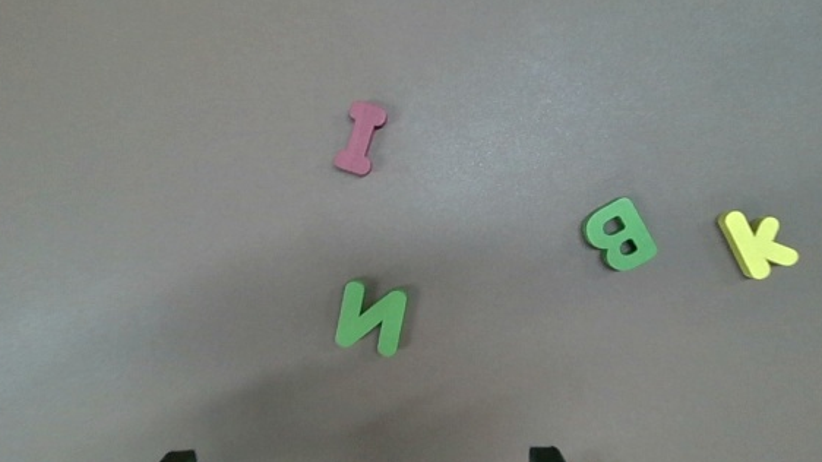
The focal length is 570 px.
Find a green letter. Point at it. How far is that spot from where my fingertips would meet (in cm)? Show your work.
Where the fingertips would meet: at (365, 457), depth ~ 16.4 cm
Green letter: at (388, 313), depth ~ 26.2 cm
Ahead = object depth - fingertip depth = 26.2 - 16.4 = 9.8 cm
Right of the fingertips ~ 0.4 cm
Down from the fingertips ~ -3.1 cm
Total distance = sqrt(ahead**2 + right**2 + down**2) = sqrt(9.8**2 + 0.4**2 + (-3.1)**2) = 10.3 cm
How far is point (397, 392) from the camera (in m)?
0.272
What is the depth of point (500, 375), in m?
0.269
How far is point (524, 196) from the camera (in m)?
0.263
